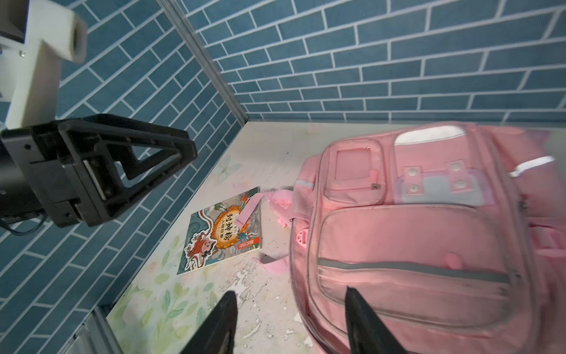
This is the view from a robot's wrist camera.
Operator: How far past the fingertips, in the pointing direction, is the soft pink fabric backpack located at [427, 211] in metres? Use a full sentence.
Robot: Measured along the approach axis, the fingertips are short of the soft pink fabric backpack by 0.187 metres.
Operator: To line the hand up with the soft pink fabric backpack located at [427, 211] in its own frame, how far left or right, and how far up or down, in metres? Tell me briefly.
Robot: Move 0.213 metres to the right and 0.081 metres down.
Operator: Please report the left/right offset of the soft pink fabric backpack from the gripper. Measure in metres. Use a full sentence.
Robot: The sideways correction needed to align the end effector with the soft pink fabric backpack is 0.213 metres to the right.
